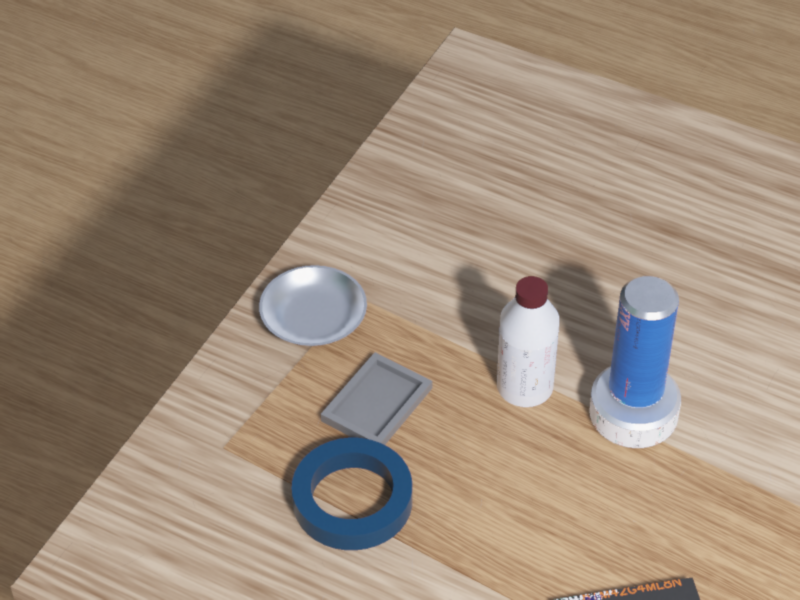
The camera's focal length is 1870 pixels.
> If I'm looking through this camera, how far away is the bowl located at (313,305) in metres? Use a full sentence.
The distance from the camera to the bowl located at (313,305) comes out to 1.89 m.
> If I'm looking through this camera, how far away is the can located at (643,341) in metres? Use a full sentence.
The distance from the camera to the can located at (643,341) comes out to 1.69 m.
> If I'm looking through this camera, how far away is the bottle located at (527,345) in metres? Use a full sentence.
The distance from the camera to the bottle located at (527,345) comes out to 1.74 m.
